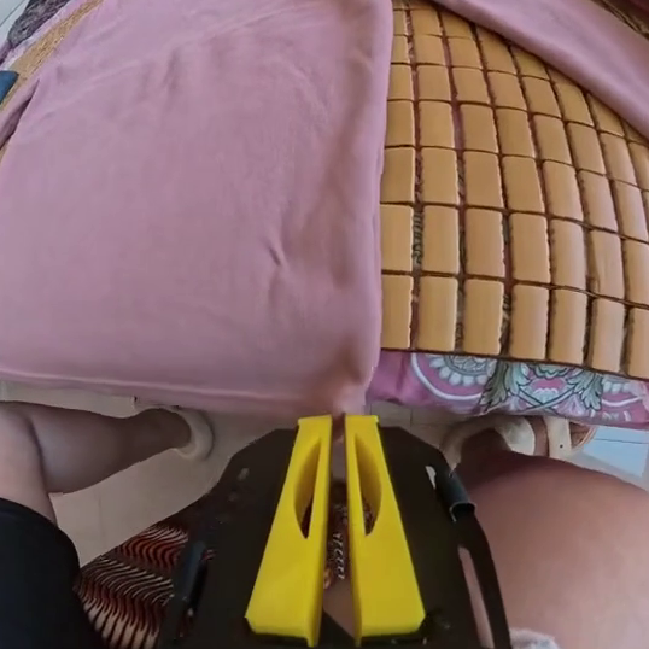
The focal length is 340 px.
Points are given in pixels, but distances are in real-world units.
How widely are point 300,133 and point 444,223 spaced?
0.11m

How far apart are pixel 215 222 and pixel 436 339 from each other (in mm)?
147

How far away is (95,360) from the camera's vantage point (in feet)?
0.73

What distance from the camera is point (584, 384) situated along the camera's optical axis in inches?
6.54

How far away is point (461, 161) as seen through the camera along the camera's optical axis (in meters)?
0.18

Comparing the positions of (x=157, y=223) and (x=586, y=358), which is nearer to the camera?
(x=586, y=358)

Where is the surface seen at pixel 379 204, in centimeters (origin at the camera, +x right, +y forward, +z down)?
(2.9, 18.5, -6.7)

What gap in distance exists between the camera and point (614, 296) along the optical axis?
0.487 feet

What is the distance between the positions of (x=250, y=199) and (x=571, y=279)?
18.7 centimetres

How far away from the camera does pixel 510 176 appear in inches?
6.79

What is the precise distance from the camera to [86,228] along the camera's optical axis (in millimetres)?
237

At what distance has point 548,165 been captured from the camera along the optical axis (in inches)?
6.65

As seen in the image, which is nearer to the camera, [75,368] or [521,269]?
[521,269]

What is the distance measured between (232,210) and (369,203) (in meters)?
0.08

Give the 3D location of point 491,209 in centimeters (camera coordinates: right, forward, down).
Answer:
(9.0, 17.3, -6.8)

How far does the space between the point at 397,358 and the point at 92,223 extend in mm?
254

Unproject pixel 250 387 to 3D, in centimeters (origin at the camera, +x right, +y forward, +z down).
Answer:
(-4.5, 19.9, 3.7)

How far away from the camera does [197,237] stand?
20.6 centimetres

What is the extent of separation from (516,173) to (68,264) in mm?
323

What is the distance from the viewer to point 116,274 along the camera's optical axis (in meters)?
0.22
